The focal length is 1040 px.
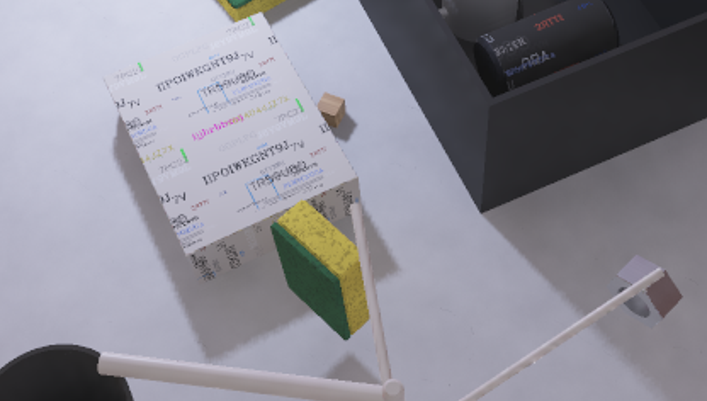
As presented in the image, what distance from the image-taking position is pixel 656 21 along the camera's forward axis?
3.339 feet

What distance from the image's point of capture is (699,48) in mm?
845

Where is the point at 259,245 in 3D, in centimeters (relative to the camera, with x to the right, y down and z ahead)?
(-8.1, 3.9, 90.8)

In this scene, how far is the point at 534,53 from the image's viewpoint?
928mm

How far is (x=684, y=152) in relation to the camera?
94.8 centimetres

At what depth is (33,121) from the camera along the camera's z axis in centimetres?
101.3

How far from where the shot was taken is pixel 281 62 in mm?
957

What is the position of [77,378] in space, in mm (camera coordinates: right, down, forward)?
(-162, 105, 620)

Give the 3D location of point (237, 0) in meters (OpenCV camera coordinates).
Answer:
(-0.114, -0.196, 1.029)

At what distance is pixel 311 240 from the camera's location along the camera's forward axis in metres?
0.754

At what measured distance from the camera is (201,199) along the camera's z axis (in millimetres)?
891

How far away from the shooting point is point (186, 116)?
934 mm
